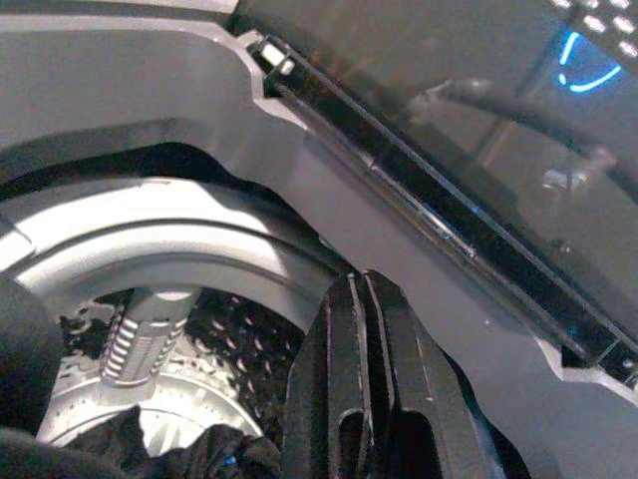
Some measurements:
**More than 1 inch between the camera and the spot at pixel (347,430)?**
Yes.

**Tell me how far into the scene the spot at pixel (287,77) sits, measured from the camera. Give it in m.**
Roughly 0.297 metres.

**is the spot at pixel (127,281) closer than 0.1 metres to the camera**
No.

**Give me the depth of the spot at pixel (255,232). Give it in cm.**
That's 34.4 centimetres.

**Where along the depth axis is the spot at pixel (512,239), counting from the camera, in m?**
It's 0.254 metres away.

